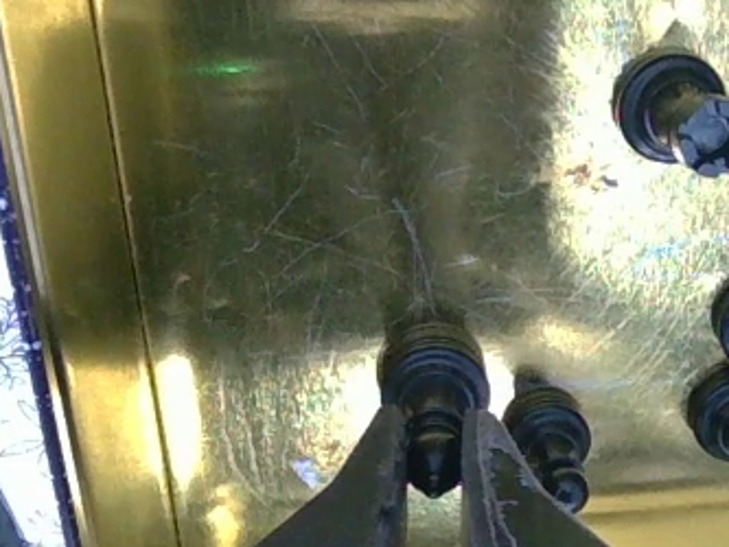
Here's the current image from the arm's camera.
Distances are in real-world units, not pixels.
how far is it point [14, 443] to point [257, 75]
Tell me briefly. About 8.5 cm apart.
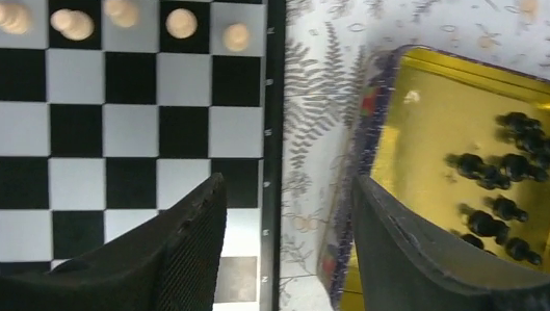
how far is it point [176, 241] to point [548, 28]
Tell me briefly. About 32.9 cm apart.
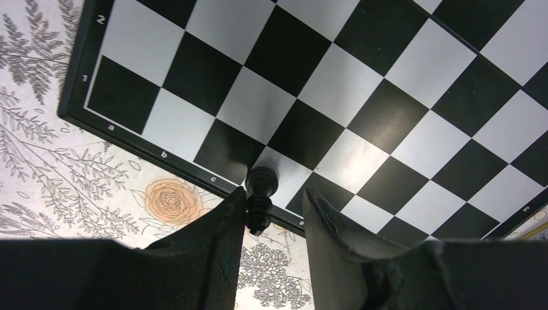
how far is it point [82, 187] to point [229, 183]
Tell me briefly. About 10.9 cm apart.
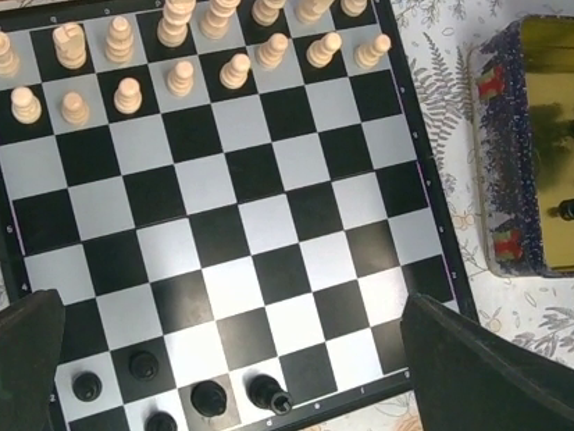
how far is it point [52, 192] to point [189, 75]
Tell me briefly. About 10.3 cm apart.
